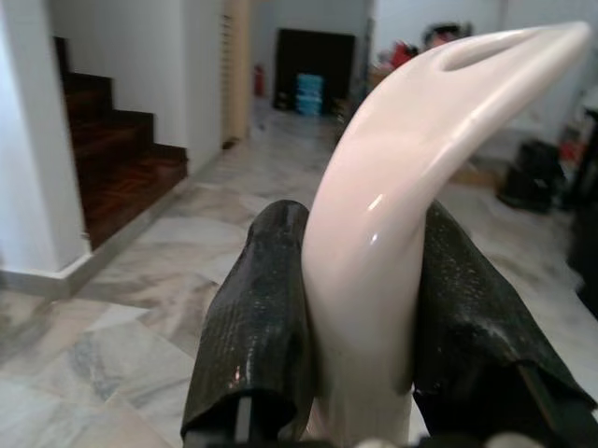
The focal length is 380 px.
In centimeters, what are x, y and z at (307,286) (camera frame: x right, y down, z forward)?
(0.1, 1.1, 6.2)

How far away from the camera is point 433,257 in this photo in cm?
6.3

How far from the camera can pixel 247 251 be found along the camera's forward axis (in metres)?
0.07

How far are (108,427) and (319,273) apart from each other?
1.02 m

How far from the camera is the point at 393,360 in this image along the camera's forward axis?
0.206 ft

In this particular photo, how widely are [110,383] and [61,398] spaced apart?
0.11m

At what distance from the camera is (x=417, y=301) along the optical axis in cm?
6.1

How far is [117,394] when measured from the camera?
0.93 m

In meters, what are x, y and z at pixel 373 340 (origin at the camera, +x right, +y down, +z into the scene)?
(0.012, 0.019, 0.060)

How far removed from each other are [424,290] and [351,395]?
2.3 centimetres

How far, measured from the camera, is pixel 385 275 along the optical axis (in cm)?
5.6

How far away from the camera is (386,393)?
66 mm

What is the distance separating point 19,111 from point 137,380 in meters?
0.74

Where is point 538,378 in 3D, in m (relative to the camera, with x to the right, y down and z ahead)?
(0.043, 0.029, 0.068)

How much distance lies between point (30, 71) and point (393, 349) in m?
1.21

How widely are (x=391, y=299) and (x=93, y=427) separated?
103.8 cm

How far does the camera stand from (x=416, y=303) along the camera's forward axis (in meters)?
0.06

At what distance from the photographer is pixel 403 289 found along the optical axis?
5.8 cm
